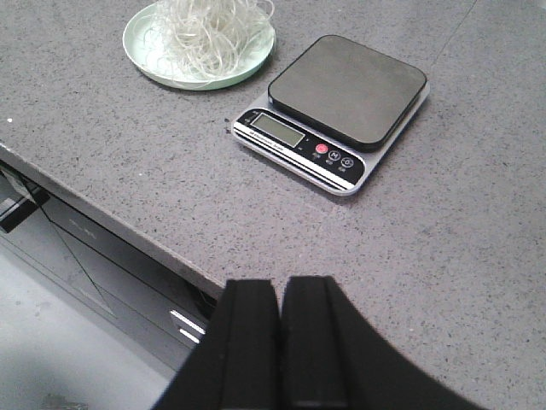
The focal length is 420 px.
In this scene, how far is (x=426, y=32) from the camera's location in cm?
58.8

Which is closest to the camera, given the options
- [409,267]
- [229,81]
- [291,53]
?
[409,267]

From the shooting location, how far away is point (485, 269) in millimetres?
371

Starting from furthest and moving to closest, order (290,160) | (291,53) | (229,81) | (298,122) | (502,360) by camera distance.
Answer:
1. (291,53)
2. (229,81)
3. (298,122)
4. (290,160)
5. (502,360)

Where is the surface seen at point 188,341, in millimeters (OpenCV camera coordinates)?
(-137, 243, 703)

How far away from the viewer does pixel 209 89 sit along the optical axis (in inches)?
19.09

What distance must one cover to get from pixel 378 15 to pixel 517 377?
0.490 meters

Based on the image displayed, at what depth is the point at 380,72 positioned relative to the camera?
470 mm

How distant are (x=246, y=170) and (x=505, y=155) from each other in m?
0.278

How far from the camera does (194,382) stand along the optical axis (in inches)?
3.15

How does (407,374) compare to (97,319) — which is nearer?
(407,374)

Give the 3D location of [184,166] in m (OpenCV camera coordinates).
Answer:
(-0.086, -0.029, 0.423)

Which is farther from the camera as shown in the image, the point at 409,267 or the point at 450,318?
the point at 409,267

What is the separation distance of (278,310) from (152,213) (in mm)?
299

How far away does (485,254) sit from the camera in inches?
14.94

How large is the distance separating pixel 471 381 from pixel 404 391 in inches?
11.68

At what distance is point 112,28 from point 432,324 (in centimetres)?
51.4

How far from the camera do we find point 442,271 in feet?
1.205

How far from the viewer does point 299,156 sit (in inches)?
16.14

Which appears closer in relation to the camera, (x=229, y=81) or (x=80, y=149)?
(x=80, y=149)

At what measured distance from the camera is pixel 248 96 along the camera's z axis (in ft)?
1.605

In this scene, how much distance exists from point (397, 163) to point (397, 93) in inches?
2.99

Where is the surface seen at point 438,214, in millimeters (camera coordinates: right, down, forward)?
(160, 19, 402)
